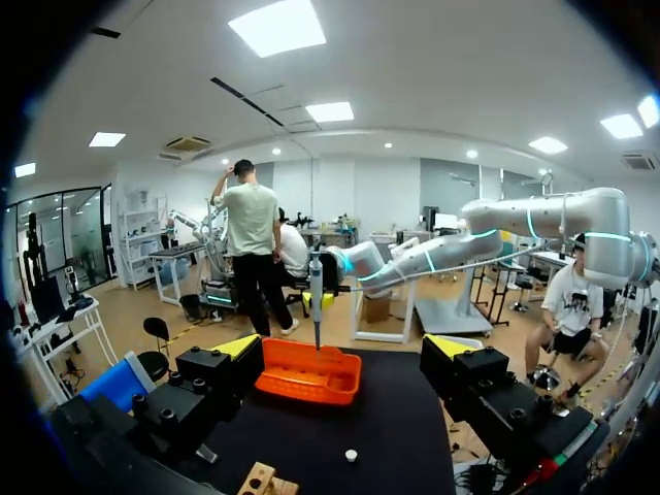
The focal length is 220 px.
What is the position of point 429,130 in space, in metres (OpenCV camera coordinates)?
(1.545, -2.189, 3.087)

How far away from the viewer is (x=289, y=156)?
4.75 m

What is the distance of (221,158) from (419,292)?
4826mm

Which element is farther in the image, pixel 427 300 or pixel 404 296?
pixel 404 296

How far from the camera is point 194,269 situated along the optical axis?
413.2cm

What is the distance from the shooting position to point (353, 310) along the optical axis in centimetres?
193.9

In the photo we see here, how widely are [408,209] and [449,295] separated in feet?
8.86

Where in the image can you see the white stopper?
(352, 454)

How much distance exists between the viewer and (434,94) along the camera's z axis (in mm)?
1858

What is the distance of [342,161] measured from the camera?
15.914 feet

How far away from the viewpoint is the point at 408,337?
6.625 feet

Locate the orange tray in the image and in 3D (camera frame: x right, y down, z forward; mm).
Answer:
(307, 373), at (-95, 348, 585)

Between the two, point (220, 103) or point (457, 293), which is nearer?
point (220, 103)

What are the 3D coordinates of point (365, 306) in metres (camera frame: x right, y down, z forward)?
(0.278, 0.532, 2.309)

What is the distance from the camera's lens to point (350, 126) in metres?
3.21

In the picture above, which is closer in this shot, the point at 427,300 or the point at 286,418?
the point at 286,418

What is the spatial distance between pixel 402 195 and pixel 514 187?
3.33 metres

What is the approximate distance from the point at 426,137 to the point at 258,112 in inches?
109.19

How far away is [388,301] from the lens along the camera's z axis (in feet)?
7.53
